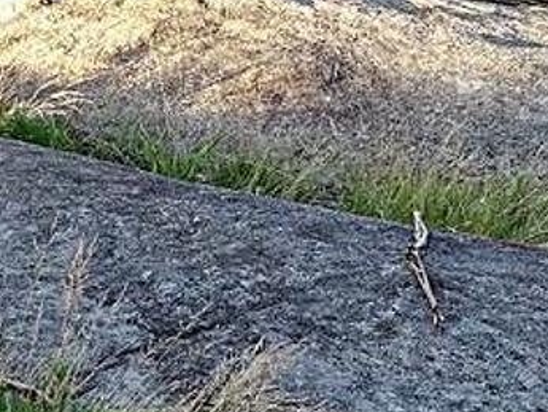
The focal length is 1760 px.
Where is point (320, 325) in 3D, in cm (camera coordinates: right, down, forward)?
(9, 23, 342)

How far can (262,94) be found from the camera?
5.55m

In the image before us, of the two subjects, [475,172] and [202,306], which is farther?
[475,172]

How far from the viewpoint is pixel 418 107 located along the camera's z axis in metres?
5.69

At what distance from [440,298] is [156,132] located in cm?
186

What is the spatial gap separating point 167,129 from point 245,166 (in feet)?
1.16

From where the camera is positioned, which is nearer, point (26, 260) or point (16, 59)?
point (26, 260)

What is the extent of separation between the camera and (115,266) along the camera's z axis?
142 inches

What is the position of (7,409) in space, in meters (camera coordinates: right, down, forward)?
(-0.46, 0.35, 2.98)

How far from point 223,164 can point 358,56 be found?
995 millimetres

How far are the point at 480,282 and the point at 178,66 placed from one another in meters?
2.16

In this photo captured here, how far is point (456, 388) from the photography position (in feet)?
10.7

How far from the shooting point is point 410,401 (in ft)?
10.5

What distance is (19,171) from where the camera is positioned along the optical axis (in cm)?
406

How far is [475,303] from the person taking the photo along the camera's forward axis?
3581 millimetres

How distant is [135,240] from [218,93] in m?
1.85

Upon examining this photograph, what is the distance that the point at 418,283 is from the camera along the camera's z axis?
11.8 feet

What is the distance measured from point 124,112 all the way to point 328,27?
0.97 metres

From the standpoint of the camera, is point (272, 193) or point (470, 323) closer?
point (470, 323)

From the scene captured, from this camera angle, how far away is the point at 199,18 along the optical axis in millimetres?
5913

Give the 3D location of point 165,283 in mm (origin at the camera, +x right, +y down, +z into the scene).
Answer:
(-217, 157, 3553)
